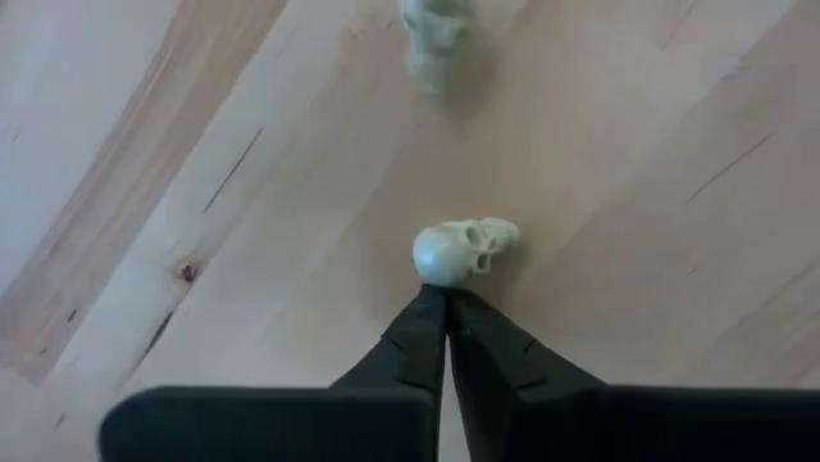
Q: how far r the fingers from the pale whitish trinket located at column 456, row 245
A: Distance is 25 mm.
